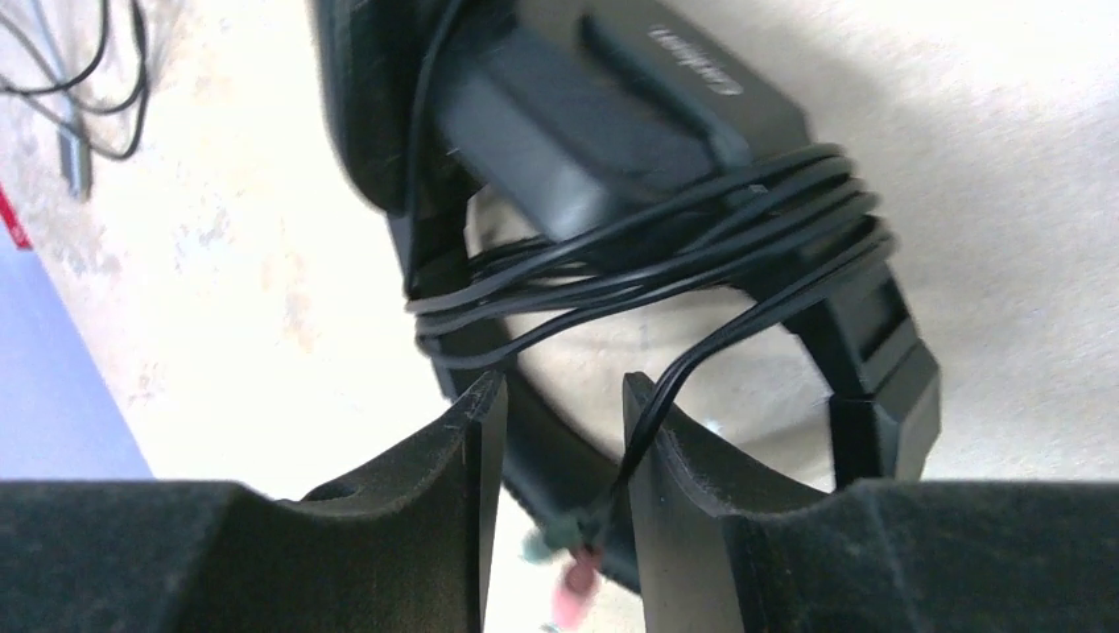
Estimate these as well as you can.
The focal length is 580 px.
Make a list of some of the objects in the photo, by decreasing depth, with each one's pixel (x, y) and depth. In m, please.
- black cable: [140, 94]; 0.286 m
- black headset: [537, 169]; 0.112 m
- black cable: [779, 207]; 0.104 m

